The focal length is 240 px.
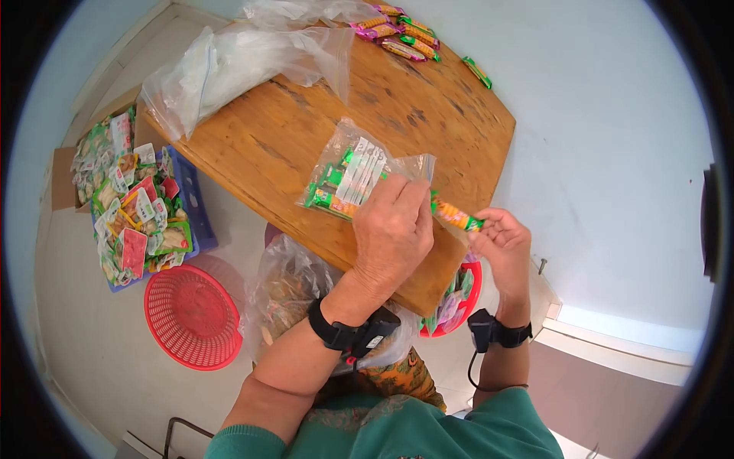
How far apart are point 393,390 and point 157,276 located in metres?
0.736

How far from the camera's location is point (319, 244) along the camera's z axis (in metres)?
0.301

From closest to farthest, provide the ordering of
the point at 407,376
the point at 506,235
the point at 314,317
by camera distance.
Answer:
the point at 314,317 → the point at 506,235 → the point at 407,376

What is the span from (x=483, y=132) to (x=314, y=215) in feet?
1.167

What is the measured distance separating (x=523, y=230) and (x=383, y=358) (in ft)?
0.864

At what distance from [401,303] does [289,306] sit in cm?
17.0

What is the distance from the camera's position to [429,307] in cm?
35.1

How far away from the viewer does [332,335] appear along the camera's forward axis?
0.232m

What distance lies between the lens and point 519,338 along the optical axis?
0.845 ft

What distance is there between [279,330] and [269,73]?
0.341 m

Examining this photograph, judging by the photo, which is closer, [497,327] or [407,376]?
[497,327]

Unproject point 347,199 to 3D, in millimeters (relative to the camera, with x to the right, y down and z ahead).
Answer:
(-18, -30, 285)

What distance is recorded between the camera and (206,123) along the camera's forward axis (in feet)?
0.824

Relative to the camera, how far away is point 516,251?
0.823 ft

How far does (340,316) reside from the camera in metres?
0.233

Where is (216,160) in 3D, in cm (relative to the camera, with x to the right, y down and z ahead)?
(-19.0, -8.2, 25.7)

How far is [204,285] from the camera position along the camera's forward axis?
65.3 cm

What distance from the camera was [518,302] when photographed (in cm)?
25.7

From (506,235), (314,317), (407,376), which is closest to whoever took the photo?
(314,317)

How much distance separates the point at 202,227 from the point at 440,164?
26.48 inches

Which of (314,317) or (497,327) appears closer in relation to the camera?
(314,317)

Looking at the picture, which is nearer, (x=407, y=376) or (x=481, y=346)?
(x=481, y=346)

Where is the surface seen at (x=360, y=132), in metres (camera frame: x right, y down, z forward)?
(-0.002, -0.116, 0.283)
